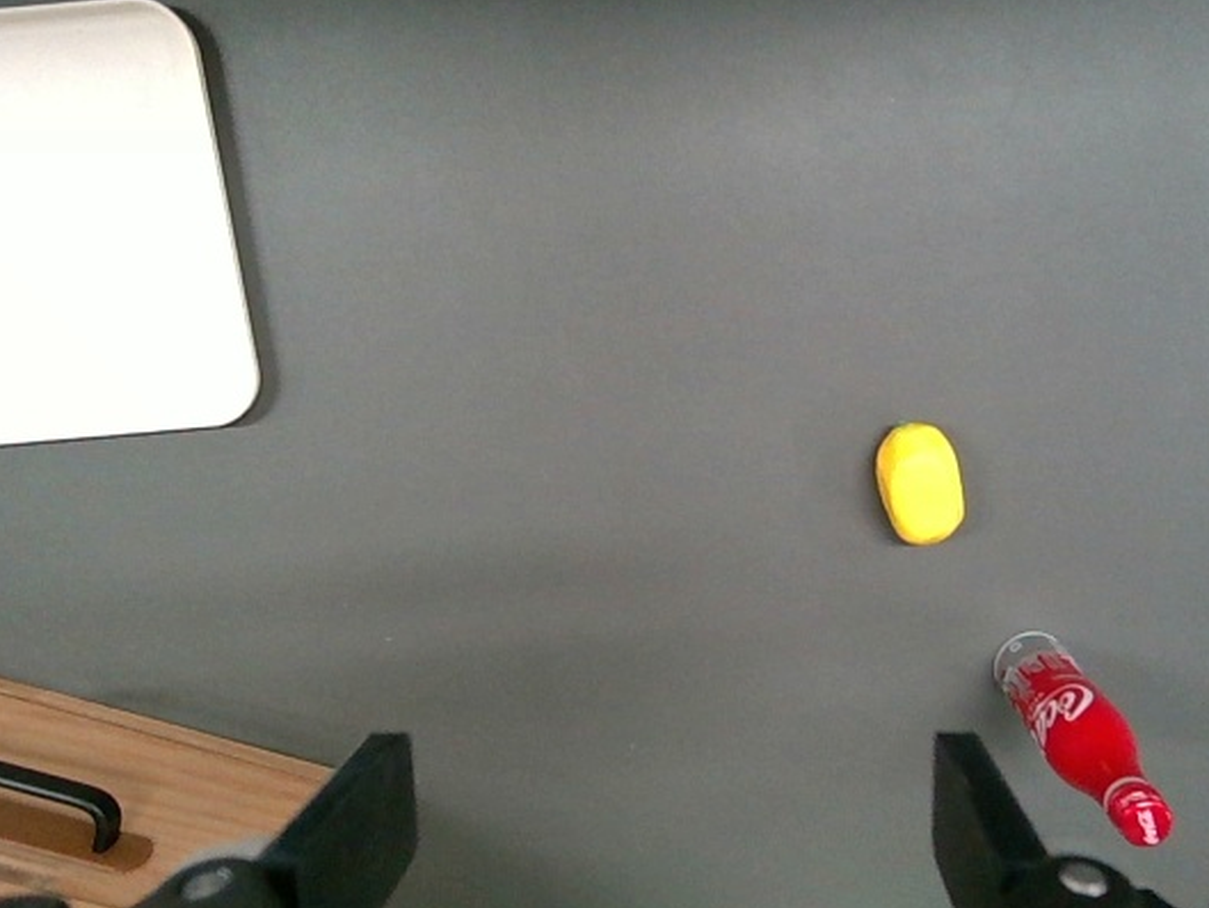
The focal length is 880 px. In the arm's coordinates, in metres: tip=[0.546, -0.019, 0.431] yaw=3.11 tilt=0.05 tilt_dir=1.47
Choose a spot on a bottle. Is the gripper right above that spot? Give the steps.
Bottle: at (1077, 726)
Where the gripper would land: (709, 412)
Offset right in the image ≈ 0.209 m
Offset up in the image ≈ -0.169 m
Image right, in the arm's axes = (cos(yaw), sin(yaw)) = (cos(3.11), sin(3.11)) = (-1.000, 0.032)
Image up, in the arm's axes = (-sin(yaw), cos(yaw)) = (-0.032, -1.000)
Move = offset right × image right + offset up × image up = 0.209 × (-1.000, 0.032) + (-0.169) × (-0.032, -1.000) = (-0.204, 0.176) m
Target = tip + move = (0.546, -0.019) + (-0.204, 0.176) = (0.342, 0.157) m
Length of the move = √((-0.204)² + 0.176²) = 0.269 m
Lined up (within 0.02 m)? 0.269 ≥ 0.02, so no
